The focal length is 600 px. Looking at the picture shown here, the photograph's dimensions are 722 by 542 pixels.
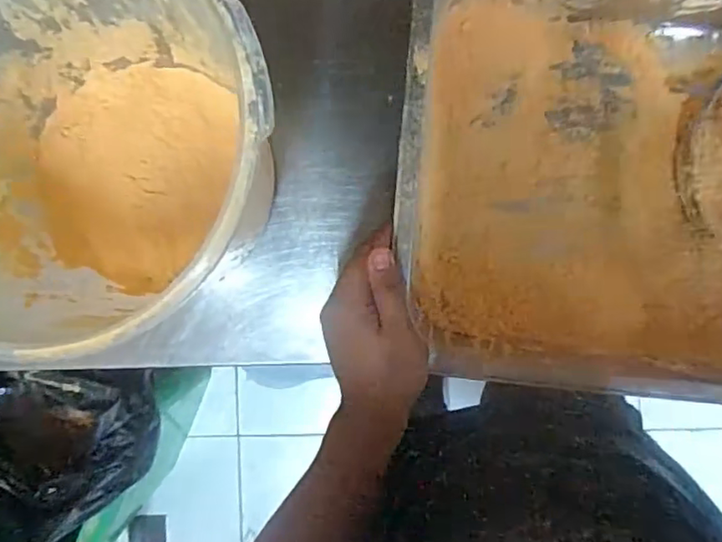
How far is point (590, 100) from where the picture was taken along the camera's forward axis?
54.4cm

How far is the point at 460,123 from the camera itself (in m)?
0.537

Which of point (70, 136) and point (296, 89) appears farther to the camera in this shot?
point (296, 89)

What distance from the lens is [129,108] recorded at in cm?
52.1

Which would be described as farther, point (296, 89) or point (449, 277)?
point (296, 89)

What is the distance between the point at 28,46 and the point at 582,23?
0.463 m

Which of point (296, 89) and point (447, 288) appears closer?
point (447, 288)

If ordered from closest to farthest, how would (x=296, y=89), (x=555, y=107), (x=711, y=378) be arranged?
(x=711, y=378), (x=555, y=107), (x=296, y=89)

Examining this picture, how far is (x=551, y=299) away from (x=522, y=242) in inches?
2.20

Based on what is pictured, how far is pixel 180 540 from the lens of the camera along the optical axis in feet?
4.857

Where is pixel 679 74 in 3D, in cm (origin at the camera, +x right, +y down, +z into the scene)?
(27.4, -17.2, 53.5)

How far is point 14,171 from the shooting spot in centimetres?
47.4

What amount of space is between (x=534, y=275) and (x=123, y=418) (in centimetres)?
58.3

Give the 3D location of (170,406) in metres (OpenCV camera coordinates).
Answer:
(-0.456, 0.318, 1.396)

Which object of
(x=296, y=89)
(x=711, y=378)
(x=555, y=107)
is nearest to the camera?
(x=711, y=378)

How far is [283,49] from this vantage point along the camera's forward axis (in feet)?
2.493

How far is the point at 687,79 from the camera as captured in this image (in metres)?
0.533

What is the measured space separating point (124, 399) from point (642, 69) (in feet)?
2.373

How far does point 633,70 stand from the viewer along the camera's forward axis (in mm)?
540

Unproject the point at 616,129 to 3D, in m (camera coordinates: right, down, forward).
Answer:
(0.224, -0.127, 0.543)

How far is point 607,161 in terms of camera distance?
544 millimetres

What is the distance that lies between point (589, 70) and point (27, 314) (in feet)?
1.693

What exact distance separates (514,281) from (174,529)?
1276mm
